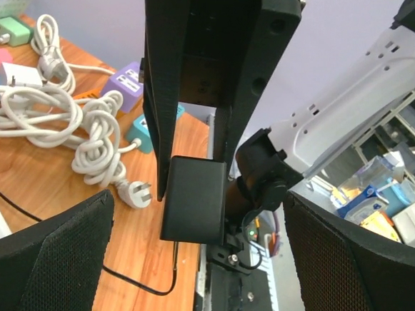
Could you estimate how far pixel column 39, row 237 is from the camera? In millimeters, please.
86 mm
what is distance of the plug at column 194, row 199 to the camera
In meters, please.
0.156 m
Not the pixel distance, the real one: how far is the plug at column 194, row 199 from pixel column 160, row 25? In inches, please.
3.4 in
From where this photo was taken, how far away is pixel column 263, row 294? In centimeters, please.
42.2 cm
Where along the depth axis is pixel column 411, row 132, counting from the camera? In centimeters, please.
423.7 cm
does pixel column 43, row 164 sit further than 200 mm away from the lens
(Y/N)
Y
